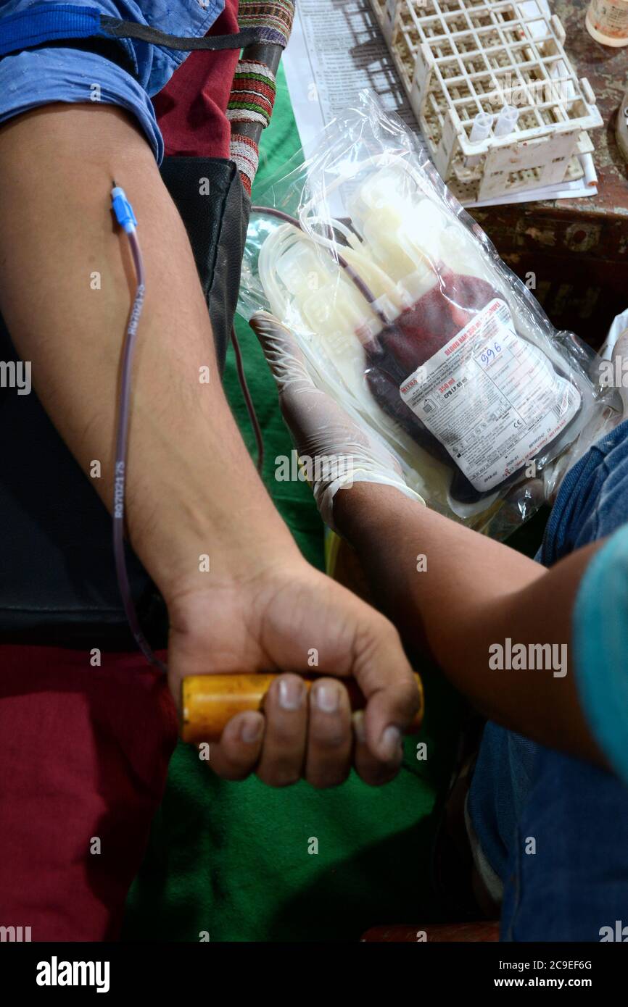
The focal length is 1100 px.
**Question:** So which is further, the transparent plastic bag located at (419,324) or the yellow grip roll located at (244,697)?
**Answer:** the transparent plastic bag

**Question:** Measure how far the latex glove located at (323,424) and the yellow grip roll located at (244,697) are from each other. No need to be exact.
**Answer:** 26 cm

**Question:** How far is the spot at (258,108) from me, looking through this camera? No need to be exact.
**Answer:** 79 cm

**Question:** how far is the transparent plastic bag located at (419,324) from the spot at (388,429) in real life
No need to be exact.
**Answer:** 8 cm

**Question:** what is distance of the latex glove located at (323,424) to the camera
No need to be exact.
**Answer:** 73 cm

